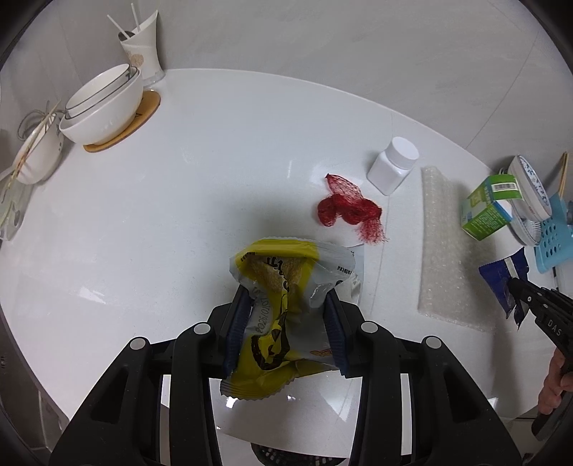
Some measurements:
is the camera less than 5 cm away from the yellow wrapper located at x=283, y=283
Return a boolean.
false
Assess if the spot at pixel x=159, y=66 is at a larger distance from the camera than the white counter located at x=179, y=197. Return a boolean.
true
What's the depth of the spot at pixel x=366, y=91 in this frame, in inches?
~13.2 in
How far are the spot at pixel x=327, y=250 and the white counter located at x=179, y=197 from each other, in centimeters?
~19.6 cm
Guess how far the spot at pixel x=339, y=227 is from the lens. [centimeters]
~23.4 cm
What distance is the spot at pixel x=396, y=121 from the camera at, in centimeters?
~33.3 cm
